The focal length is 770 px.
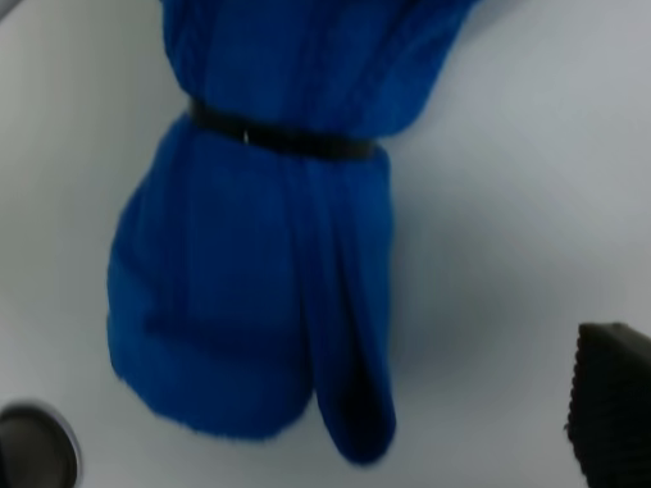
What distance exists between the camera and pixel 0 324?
10.54 inches

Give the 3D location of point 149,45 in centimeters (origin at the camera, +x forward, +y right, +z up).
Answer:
(23.0, -5.3, 5.9)

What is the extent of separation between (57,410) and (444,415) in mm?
137

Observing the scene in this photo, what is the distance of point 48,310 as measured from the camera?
259mm

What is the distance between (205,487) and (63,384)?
62mm

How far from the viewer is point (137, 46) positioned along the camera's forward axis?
0.232 meters

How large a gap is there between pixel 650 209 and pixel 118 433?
6.87 inches

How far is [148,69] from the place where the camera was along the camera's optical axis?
0.231 metres

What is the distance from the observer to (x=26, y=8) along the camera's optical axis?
0.247 m

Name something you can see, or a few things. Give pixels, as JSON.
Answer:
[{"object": "cloth", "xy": [273, 235]}]

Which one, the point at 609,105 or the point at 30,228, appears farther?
the point at 30,228

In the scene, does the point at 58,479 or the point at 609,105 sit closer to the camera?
the point at 609,105

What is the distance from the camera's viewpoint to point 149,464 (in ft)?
0.817

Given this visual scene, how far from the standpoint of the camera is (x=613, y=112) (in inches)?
7.21

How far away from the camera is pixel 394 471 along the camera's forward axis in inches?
8.42

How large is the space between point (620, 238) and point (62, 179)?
6.59 inches

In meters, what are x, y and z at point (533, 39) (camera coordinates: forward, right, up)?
(0.190, 0.050, 0.049)
